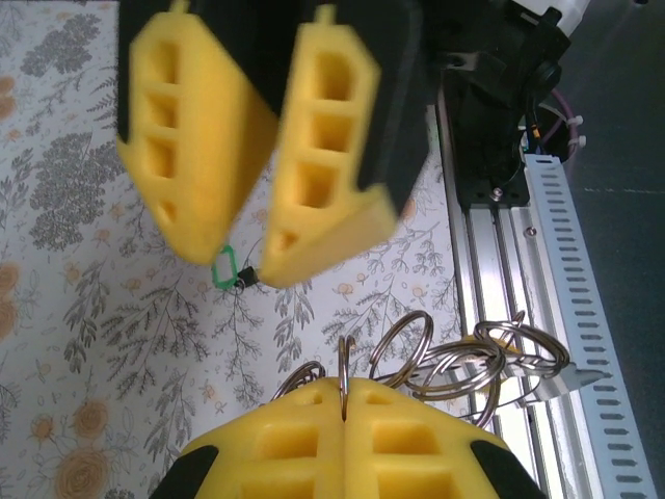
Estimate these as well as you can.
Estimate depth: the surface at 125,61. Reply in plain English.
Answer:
Along the camera's viewing axis, the surface at 125,61 is 106 mm out.
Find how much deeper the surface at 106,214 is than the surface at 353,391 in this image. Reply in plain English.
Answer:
The camera's distance to the surface at 106,214 is greater than its distance to the surface at 353,391 by 339 mm.
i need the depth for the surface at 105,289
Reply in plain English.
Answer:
The distance from the camera to the surface at 105,289 is 383 mm.
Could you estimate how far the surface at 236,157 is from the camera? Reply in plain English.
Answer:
Relative to the camera, the surface at 236,157 sits at a depth of 123 mm.
